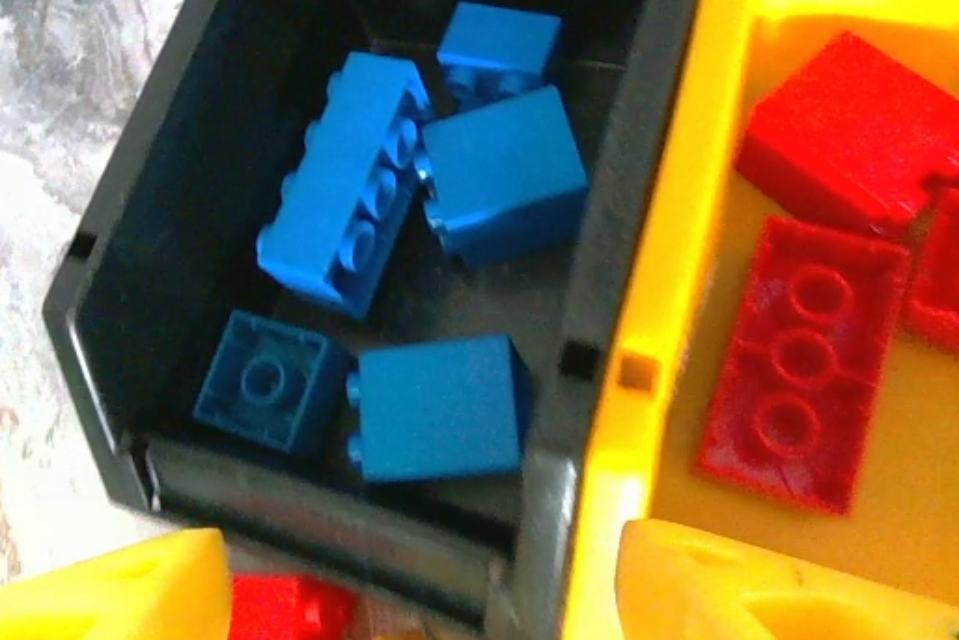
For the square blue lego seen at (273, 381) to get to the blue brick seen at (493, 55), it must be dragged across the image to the right.
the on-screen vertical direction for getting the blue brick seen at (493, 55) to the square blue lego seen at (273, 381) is down
